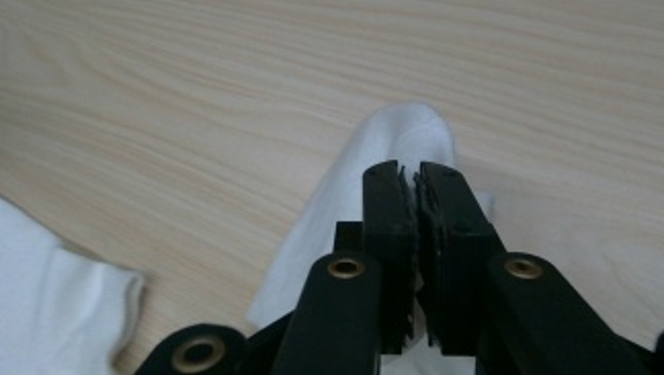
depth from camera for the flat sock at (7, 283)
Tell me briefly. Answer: Approximately 0.205 m.
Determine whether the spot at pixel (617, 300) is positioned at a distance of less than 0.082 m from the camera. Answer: No
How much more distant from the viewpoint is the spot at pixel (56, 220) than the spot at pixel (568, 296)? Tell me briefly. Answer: By about 0.157 m.
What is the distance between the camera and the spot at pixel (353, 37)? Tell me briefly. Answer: Its depth is about 0.239 m.
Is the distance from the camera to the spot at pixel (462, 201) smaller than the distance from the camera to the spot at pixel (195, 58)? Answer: Yes
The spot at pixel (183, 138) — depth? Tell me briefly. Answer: Maybe 0.229 m.
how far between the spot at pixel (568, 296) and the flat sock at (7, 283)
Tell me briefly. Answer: approx 0.225 m
